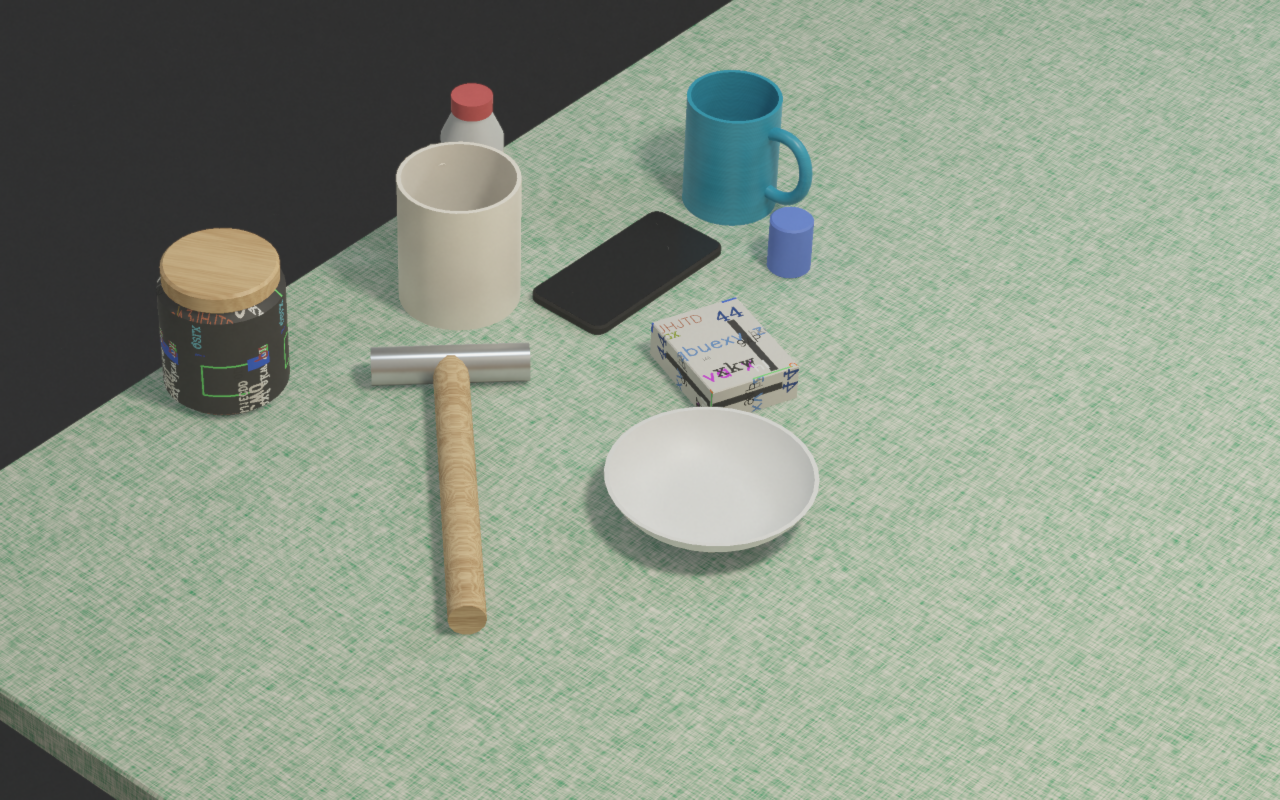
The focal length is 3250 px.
Prompt: Where along the depth axis is pixel (x=1255, y=729), counting from the camera?
Response: roughly 6.6 feet

Prompt: Tell me the distance from the viewpoint to the cylinder seen at (x=790, y=242).
Response: roughly 7.7 feet

Prompt: Please tell me the depth of the phone seen at (x=626, y=272) as seen from the camera.
Response: roughly 7.7 feet

Prompt: Give me the depth of the mug seen at (x=459, y=235).
Response: roughly 7.4 feet

Prompt: how far between the phone seen at (x=626, y=272) and the jar seen at (x=223, y=322)
Response: roughly 1.1 feet

Prompt: Estimate the camera's range to the jar seen at (x=223, y=322).
Response: roughly 7.1 feet

Prompt: Compute the depth of pixel (x=471, y=484) in camera coordinates.
Response: roughly 7.0 feet

Prompt: Can you estimate how far the cylinder seen at (x=790, y=242) is from pixel (x=1255, y=729)?
Response: roughly 1.7 feet

